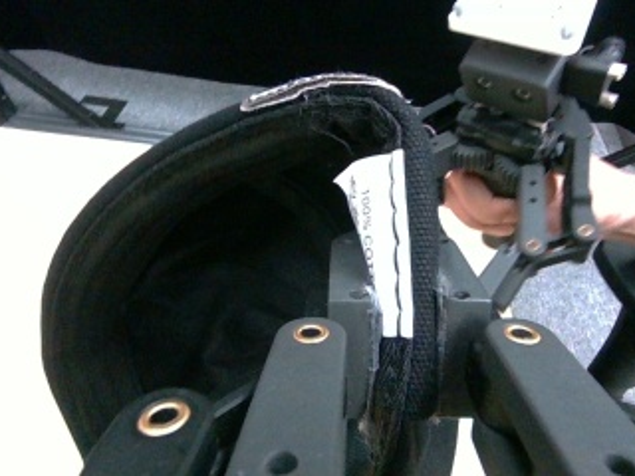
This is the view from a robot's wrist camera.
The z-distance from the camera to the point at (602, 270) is 35.3 centimetres.
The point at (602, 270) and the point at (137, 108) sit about 142.1 centimetres from each other.
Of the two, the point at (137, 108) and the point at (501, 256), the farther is the point at (137, 108).
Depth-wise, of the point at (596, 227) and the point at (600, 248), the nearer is the point at (596, 227).
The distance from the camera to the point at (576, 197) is 18.0 centimetres.
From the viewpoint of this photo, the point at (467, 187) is 24.6 centimetres away.
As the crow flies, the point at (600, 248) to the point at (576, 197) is 22.2 centimetres.
